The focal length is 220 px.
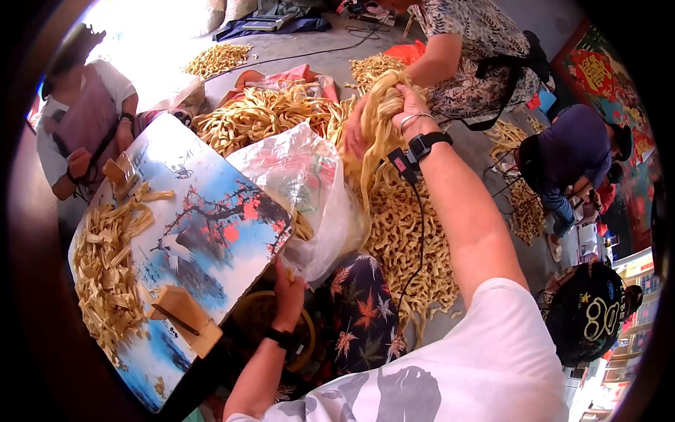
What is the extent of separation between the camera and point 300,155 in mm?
606

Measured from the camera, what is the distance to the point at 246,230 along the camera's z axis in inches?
14.35

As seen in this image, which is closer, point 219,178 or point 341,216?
point 219,178

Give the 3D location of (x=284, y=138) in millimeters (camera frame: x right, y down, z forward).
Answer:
(-152, -266, 579)

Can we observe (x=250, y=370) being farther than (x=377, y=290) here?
No

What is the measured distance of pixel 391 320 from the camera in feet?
1.46

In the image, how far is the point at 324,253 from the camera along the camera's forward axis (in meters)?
0.49

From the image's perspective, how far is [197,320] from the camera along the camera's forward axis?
29.0 centimetres

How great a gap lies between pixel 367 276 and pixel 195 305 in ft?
1.19

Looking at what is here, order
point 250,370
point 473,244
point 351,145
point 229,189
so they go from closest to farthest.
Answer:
point 473,244, point 250,370, point 229,189, point 351,145

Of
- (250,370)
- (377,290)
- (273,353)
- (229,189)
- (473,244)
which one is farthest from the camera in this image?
(377,290)

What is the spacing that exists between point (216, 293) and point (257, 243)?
0.12 meters

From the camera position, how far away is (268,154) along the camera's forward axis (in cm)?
55.3

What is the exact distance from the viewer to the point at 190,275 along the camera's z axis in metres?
0.32

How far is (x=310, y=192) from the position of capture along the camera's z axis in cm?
58.8

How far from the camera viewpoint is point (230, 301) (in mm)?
325

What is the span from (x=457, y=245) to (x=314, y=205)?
15.93 inches

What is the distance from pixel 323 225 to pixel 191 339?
1.201 feet

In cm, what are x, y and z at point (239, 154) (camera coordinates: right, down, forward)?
(-28.2, -21.8, 55.6)

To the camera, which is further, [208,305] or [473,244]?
[208,305]

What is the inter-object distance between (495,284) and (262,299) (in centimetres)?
63.4

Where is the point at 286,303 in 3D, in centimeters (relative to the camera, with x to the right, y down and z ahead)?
(-10.0, 14.6, 40.8)

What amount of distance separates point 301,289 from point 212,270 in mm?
185
